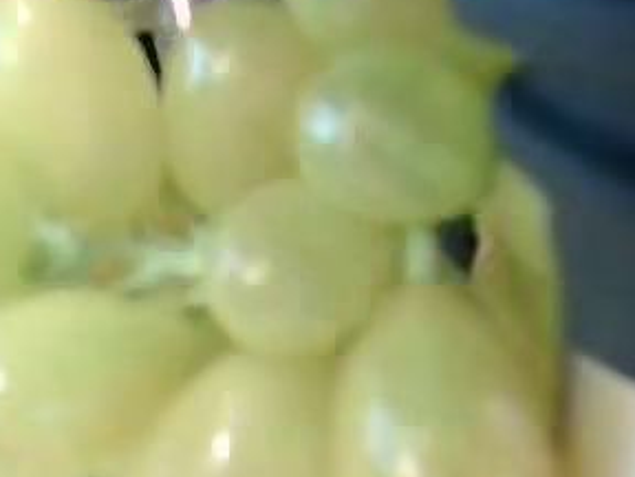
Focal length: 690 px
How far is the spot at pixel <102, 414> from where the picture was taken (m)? It's 0.067m away.
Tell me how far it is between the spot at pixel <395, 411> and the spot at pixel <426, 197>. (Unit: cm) 1.9cm or so.
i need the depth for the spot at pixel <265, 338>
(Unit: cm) Maybe 6.1cm.
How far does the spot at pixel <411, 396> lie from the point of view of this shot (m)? That's 0.057m.
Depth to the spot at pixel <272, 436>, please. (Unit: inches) Roughly 2.4in from the viewpoint.
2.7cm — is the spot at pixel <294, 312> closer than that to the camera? No
